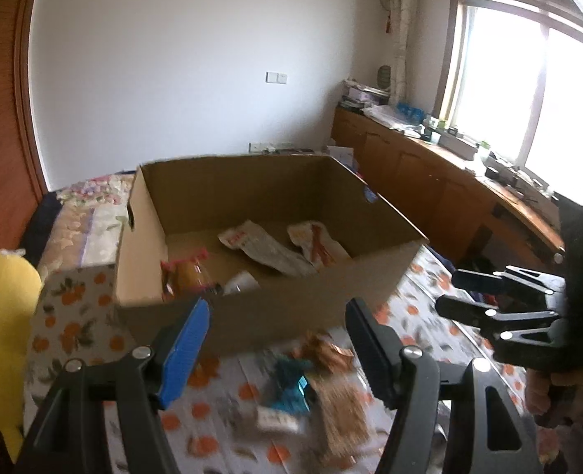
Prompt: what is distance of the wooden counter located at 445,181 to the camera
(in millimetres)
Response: About 1253 millimetres

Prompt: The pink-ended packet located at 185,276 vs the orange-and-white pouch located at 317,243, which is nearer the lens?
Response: The pink-ended packet

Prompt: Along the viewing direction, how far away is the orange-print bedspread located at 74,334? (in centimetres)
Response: About 20.4 centimetres

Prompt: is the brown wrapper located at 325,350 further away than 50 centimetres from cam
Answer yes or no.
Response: No

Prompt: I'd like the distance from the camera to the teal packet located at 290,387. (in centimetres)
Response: About 21.6 centimetres

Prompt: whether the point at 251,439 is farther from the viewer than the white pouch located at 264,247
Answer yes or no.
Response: No

